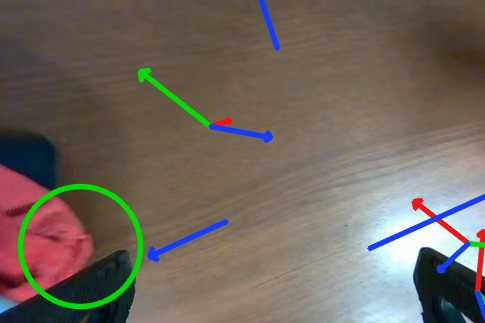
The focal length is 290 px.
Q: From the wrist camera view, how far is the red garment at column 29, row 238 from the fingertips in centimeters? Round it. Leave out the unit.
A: 21
